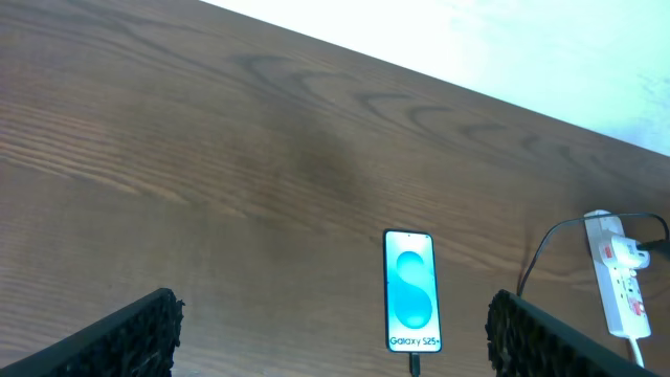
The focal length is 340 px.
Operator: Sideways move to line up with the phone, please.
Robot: right 10.1 cm
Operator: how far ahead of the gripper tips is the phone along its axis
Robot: roughly 26.8 cm
